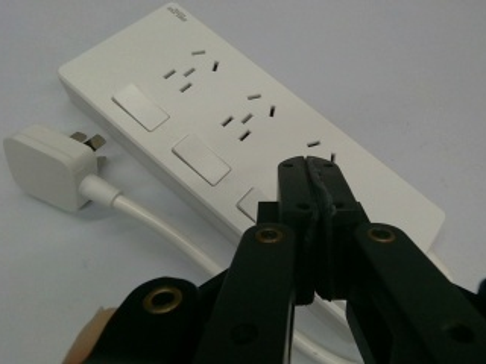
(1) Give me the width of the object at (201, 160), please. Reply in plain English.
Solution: The physical width of the object at (201, 160) comes out to 0.5 in.
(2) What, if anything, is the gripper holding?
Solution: The gripper doesn't appear to be holding anything, as its jaws are closed together in front of the power strip.
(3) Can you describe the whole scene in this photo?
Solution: A white power strip with sockets and rocker switches lies diagonally on a plain pale surface, with its white plug to the left and a white cable running from it. A black gripper reaches in from the bottom of the view, its jaws in front of the strip.
